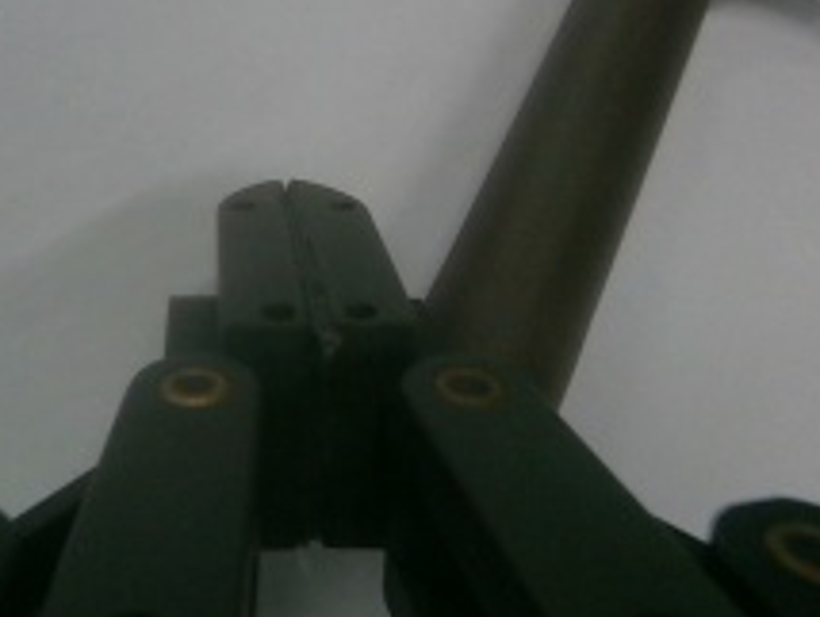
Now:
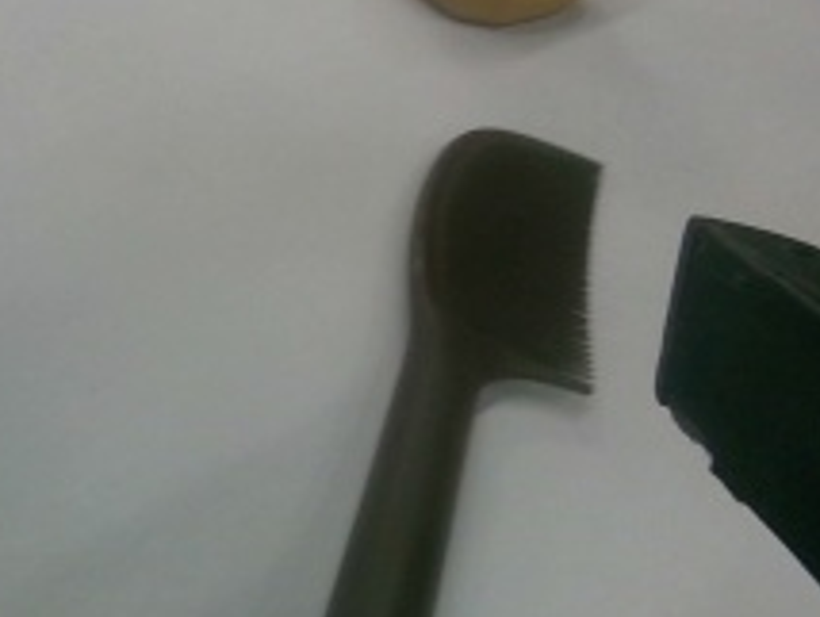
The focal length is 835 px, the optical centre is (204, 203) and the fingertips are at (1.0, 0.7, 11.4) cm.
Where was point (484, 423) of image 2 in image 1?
[711, 31]
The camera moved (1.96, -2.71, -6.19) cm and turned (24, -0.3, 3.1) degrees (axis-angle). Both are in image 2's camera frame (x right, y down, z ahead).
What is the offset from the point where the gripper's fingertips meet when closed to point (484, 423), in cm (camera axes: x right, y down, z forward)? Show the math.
In image 1: (711, 31)
Lens distortion: small
Without the rotation = (711, 31) rotated by (-24, 0.3, -3.1) degrees = (714, 358)
Shift in x = 714 - 484 = 230 px
Pixels from centre = 714 - 204 = 510 px
Depth = (focal length * move right - pixels from centre * move ahead) / shift = (835 * 1.96 - 510 * (-6.19)) / 230 = (1636.6 - (-3156.9)) / 230 = 4793.5 / 230 = 20.8 cm
Right of the camera = (x - centre x) * depth / focal length = (484 - 204) * 20.8 / 835 = 7.0 cm
Down from the camera = (y - centre y) * depth / focal length = (423 - 203) * 20.8 / 835 = 5.5 cm
Offset = (right, down, depth) - fingertips = (7.0, 5.5, 20.8) - (1.0, 0.7, 11.4) = (6.0, 4.8, 9.4) cm
Is that point where the fingertips would close? no
